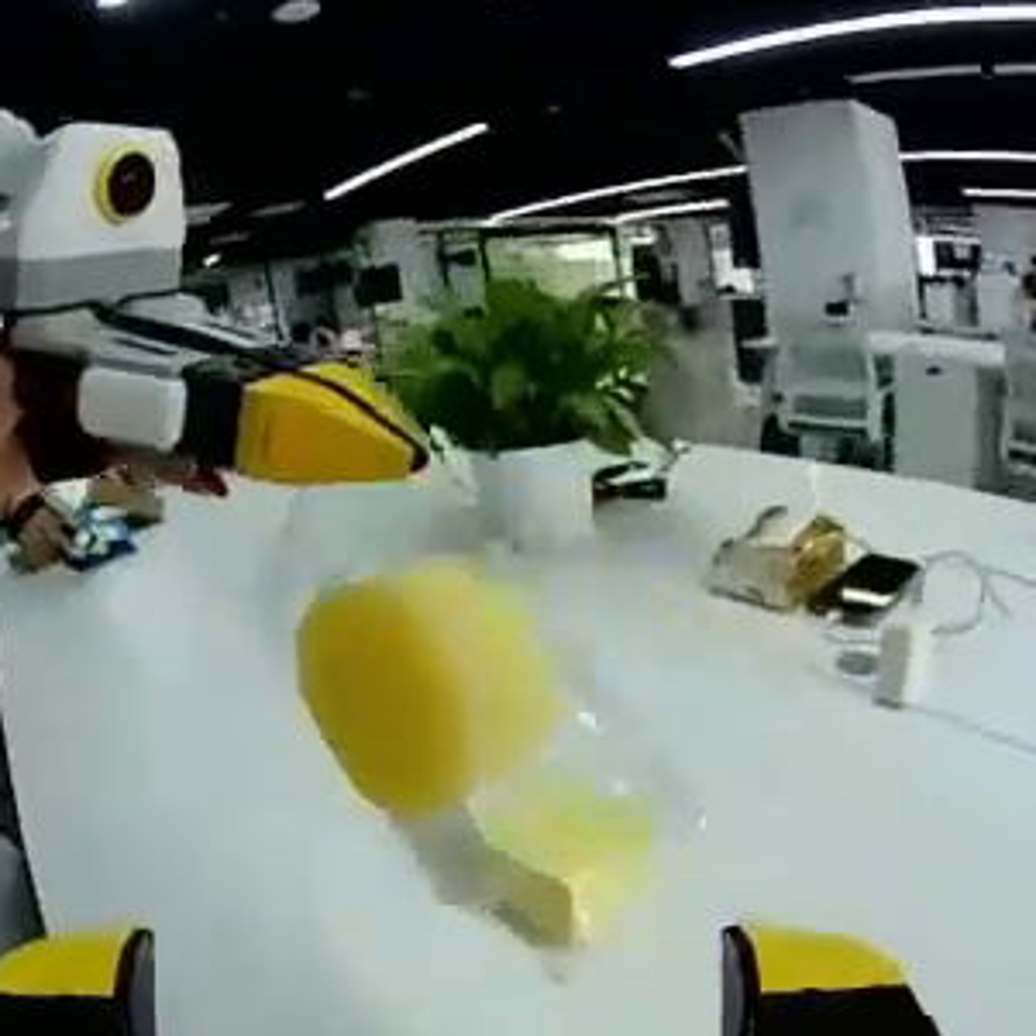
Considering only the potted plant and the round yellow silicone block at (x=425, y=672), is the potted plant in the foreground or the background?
the background
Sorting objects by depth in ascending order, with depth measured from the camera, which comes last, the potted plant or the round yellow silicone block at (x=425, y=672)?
the potted plant
